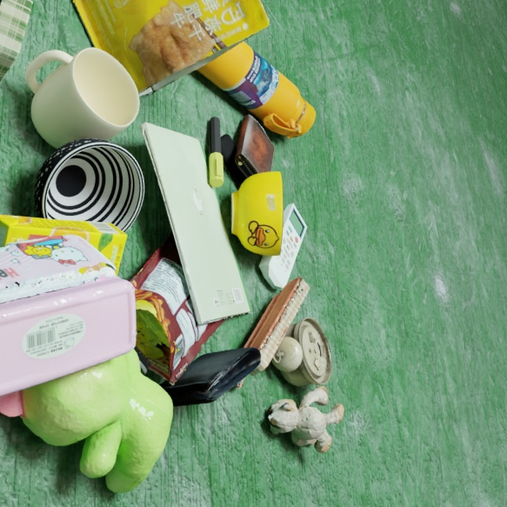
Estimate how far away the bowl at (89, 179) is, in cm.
87.0
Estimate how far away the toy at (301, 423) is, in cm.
105.4
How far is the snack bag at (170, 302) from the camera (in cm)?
95.3
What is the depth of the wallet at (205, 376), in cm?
92.2
